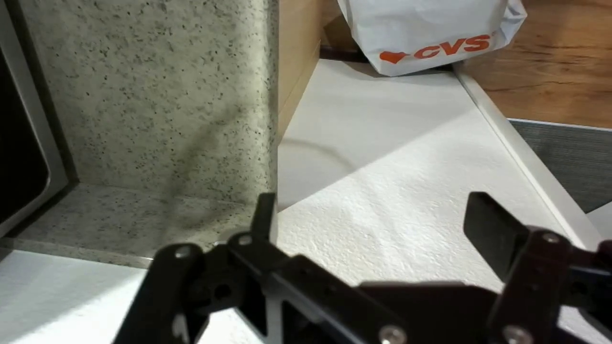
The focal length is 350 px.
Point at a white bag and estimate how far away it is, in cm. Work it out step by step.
Position in the image: (415, 35)
Edges: (353, 37), (512, 37)
Size in pixels = 512 - 353 = 159 px
Actual size ≈ 39.7 cm
Depth = focal length * actual size / size in pixels = 350 * 39.7 / 159 = 87.4 cm
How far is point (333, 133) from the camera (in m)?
0.653
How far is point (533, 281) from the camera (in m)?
0.089
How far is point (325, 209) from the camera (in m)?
0.457
